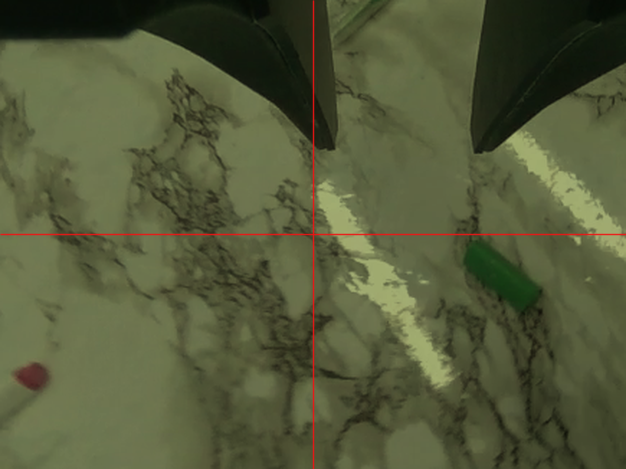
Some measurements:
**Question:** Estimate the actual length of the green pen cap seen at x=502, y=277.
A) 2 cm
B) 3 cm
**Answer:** B) 3 cm

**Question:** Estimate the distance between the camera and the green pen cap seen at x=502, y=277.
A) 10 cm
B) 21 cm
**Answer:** B) 21 cm

